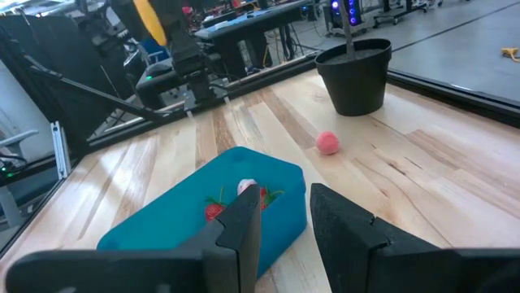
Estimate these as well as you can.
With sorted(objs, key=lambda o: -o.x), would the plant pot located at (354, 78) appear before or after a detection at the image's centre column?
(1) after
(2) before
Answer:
2
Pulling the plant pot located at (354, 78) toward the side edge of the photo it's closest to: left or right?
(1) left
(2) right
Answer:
2
